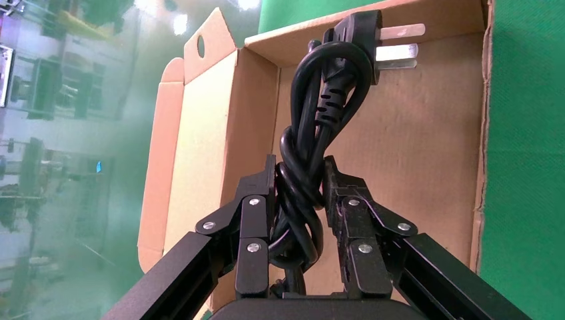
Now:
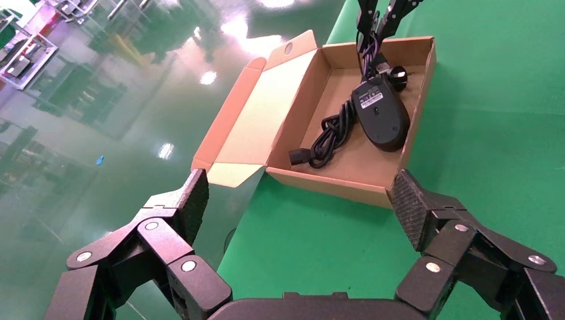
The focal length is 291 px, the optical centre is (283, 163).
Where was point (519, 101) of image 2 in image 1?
out of view
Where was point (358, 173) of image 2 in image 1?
hidden
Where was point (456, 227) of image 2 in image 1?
on the gripper
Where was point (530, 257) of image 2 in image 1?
on the gripper
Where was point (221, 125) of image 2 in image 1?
[155, 184]
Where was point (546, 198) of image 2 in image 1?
out of view
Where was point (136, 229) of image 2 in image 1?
on the gripper
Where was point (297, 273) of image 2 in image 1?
out of view
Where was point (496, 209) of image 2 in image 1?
out of view
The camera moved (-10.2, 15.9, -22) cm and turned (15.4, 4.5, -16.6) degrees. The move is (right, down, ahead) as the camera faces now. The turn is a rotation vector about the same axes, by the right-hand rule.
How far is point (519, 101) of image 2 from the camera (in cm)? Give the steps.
Same point in image 1: out of view, so can't triangulate
Depth by eye ≈ 36.0 cm
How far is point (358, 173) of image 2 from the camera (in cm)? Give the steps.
Same point in image 1: hidden, so can't triangulate
Depth by eye ≈ 41.8 cm
